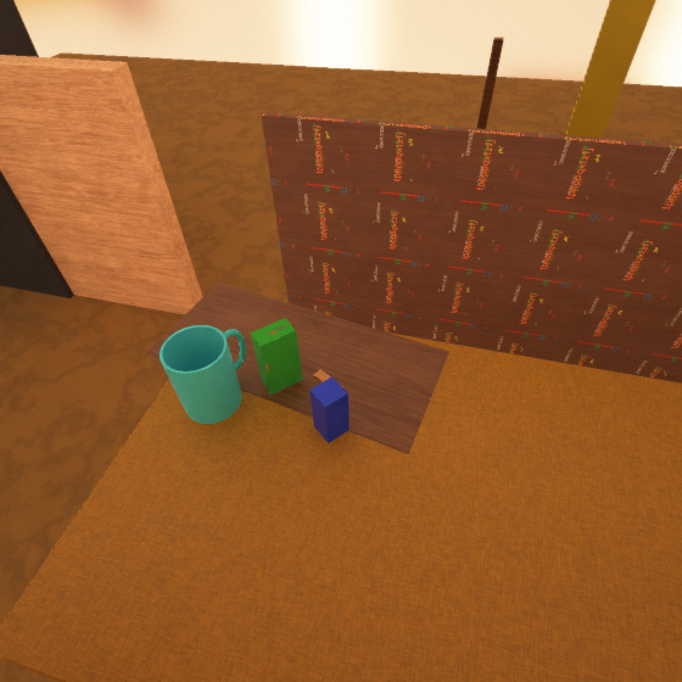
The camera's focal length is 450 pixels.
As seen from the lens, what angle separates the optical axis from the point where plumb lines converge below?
44°

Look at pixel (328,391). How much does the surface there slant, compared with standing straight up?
90°

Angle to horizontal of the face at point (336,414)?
90°

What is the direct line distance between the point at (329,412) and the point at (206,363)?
0.246 m

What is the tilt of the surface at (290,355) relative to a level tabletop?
90°

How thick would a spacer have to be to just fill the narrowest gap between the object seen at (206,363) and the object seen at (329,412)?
0.131 m

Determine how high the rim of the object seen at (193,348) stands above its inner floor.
0.126 m

